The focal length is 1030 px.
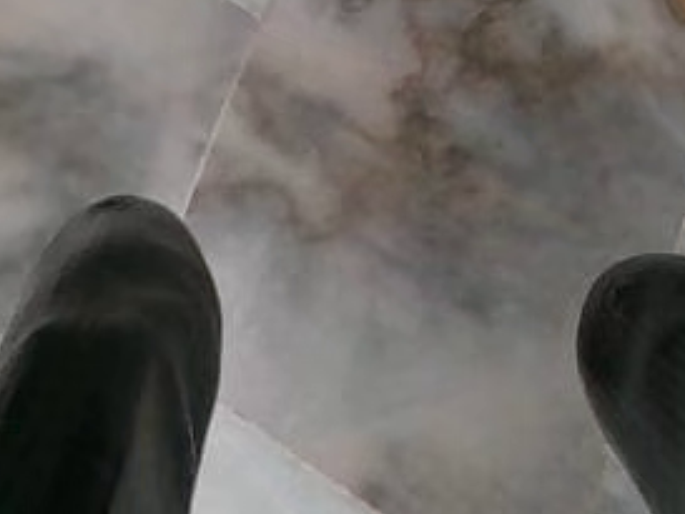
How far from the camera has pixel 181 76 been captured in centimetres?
73.8

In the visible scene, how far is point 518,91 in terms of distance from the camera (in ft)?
2.379

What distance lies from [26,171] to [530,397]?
0.393m

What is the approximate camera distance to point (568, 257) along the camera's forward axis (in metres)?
0.707

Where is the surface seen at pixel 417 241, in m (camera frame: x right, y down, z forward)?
(0.052, -0.010, 0.713)

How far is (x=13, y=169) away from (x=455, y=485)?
0.386 meters

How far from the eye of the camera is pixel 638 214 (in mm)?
710

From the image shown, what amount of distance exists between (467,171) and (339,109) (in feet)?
0.336

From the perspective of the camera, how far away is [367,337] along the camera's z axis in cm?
70.5

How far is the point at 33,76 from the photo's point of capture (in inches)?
29.32

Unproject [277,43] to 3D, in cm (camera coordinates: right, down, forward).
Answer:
(-4.8, -15.5, 73.8)

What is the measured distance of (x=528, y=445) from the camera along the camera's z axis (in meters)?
0.690

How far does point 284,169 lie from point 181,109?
0.088 m

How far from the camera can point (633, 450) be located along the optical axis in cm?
11.0

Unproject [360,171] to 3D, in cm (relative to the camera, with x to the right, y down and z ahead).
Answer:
(1.2, -6.0, 72.2)

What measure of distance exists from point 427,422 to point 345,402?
5.8 cm

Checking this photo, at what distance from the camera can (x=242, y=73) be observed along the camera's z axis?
73.6cm

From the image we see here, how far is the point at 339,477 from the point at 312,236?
16.7 centimetres
